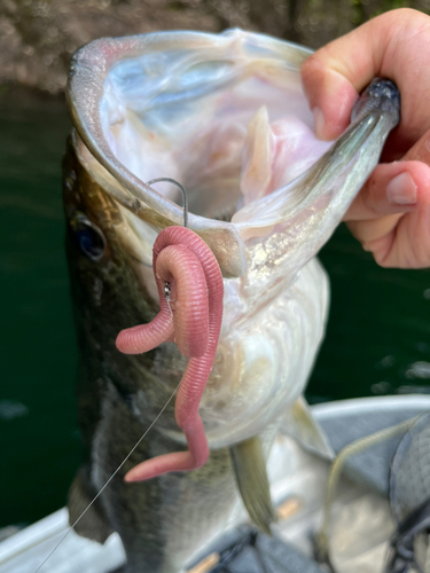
Estimate depth: the pink plastic worm lure.

around 243 millimeters

